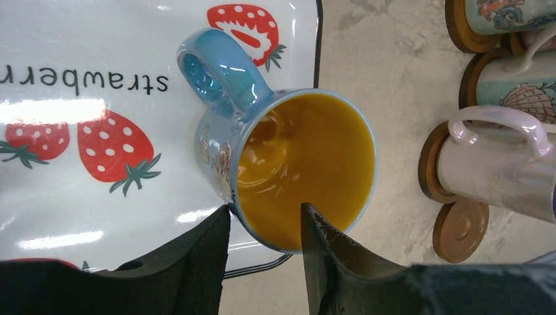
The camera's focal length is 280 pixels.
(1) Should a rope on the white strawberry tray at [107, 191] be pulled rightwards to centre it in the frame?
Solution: Yes
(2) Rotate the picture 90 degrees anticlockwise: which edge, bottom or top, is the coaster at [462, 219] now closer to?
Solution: Top
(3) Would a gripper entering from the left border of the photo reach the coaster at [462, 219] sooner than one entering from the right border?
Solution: No
